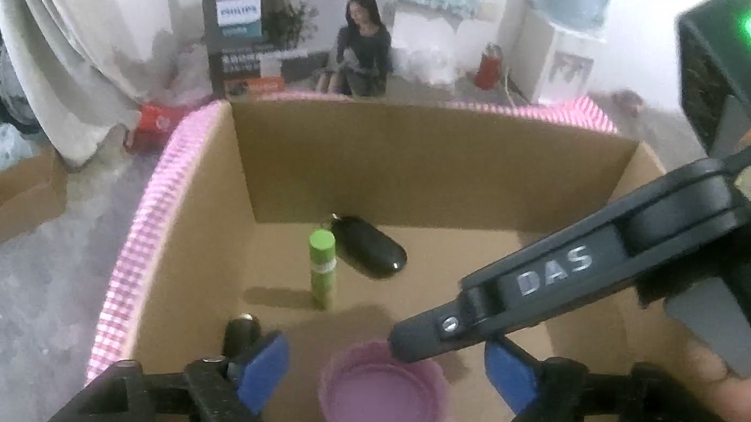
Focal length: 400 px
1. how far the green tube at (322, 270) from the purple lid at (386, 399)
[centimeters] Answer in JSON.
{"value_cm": 8.2}
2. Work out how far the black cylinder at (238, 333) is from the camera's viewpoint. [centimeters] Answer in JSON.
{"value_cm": 22.2}
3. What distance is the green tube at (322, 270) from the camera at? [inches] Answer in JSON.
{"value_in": 9.1}
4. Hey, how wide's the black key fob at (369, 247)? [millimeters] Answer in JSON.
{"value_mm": 33}
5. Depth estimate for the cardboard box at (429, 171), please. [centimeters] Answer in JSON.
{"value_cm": 28.1}
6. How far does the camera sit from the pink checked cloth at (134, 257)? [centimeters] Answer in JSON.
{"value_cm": 26.8}
